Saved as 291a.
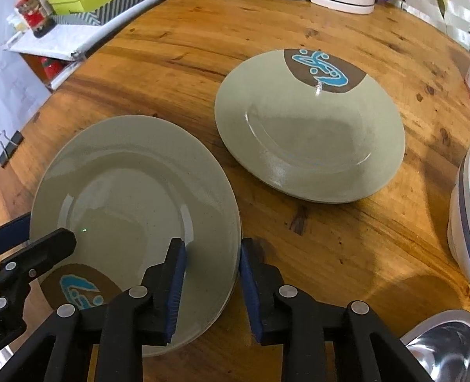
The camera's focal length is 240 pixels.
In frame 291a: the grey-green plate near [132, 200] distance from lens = 5.7 inches.
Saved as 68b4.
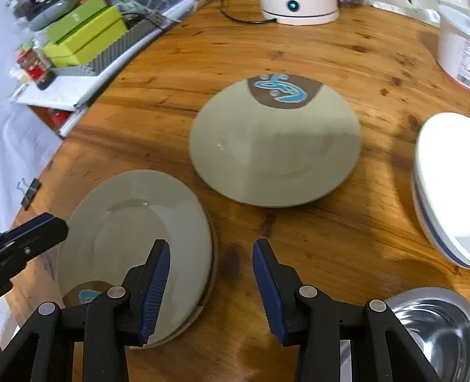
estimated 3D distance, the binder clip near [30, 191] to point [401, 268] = 18.0 inches.
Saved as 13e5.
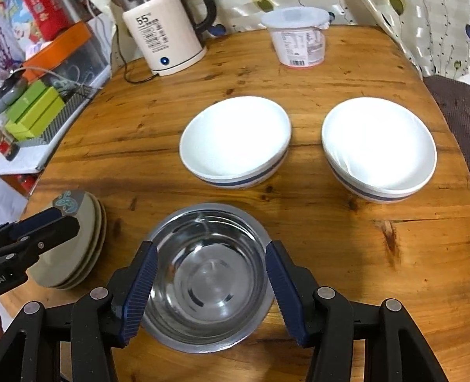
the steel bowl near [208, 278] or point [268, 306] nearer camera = Point [268, 306].
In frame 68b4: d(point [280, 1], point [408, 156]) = 11.9 inches.
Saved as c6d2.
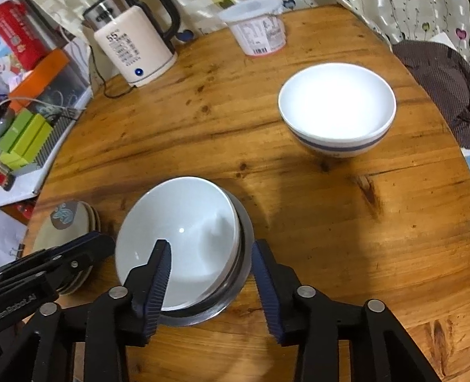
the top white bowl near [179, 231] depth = 8.8 inches.
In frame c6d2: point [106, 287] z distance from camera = 9.7 inches.
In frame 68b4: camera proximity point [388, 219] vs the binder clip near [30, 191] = Point [388, 219].
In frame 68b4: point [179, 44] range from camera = 14.0 inches.
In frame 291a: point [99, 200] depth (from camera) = 5.8 inches.
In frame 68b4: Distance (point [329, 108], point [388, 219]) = 4.3 inches.
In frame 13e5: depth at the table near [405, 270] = 6.7 inches.
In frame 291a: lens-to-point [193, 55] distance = 9.0 inches.
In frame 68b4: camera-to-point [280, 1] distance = 11.4 inches.
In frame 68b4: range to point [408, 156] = 6.9 inches.
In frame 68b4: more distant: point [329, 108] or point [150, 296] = Point [329, 108].
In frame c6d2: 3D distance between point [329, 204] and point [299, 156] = 2.5 inches.
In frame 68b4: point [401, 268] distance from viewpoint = 5.5 inches.
